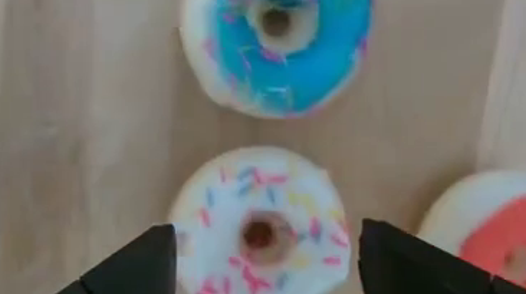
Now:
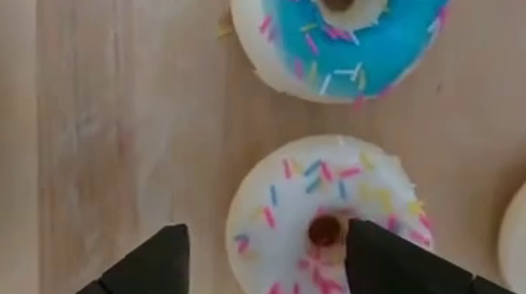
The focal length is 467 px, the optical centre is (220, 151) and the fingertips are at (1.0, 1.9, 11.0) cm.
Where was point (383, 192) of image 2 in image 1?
[308, 198]
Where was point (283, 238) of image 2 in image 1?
[217, 237]
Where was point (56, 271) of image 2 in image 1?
[7, 264]
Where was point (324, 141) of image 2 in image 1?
[256, 150]
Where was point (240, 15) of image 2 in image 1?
[188, 34]
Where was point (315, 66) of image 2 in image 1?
[249, 83]
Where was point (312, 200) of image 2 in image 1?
[244, 202]
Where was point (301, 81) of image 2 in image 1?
[236, 95]
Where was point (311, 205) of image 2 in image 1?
[243, 207]
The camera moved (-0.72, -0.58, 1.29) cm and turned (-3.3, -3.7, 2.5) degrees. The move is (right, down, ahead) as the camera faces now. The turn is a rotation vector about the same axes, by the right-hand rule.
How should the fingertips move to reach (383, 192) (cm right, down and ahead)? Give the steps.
In image 1: (308, 198)
Lens distortion: small
Without the rotation = (308, 198) rotated by (3.3, 3.7, -2.5) degrees = (341, 167)
Parallax in x = 341 - 383 = -42 px
Pixels from centre = 341 - 220 = 121 px
Depth = (focal length * move right - pixels from centre * move ahead) / parallax = (467 * (-0.72) - 121 * 1.29) / (-42) = (-336.24 - 156.09) / (-42) = -492.33 / (-42) = 11.7 cm
Right of the camera = (x - centre x) * depth / focal length = (383 - 220) * 11.7 / 467 = 4.1 cm
Down from the camera = (y - centre y) * depth / focal length = (192 - 151) * 11.7 / 467 = 1.0 cm
Offset = (right, down, depth) - fingertips = (4.1, 1.0, 11.7) - (1.0, 1.9, 11.0) = (3.1, -0.9, 0.7) cm
Between the fingers? maybe
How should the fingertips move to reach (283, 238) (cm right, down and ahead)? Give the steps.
In image 1: (217, 237)
Lens distortion: small
Without the rotation = (217, 237) rotated by (3.3, 3.7, -2.5) degrees = (250, 209)
Parallax in x = 250 - 283 = -33 px
Pixels from centre = 250 - 220 = 30 px
Depth = (focal length * move right - pixels from centre * move ahead) / parallax = (467 * (-0.72) - 30 * 1.29) / (-33) = (-336.24 - 38.7) / (-33) = -374.94 / (-33) = 11.4 cm
Right of the camera = (x - centre x) * depth / focal length = (283 - 220) * 11.4 / 467 = 1.5 cm
Down from the camera = (y - centre y) * depth / focal length = (238 - 151) * 11.4 / 467 = 2.1 cm
Offset = (right, down, depth) - fingertips = (1.5, 2.1, 11.4) - (1.0, 1.9, 11.0) = (0.5, 0.2, 0.4) cm
Between the fingers? yes
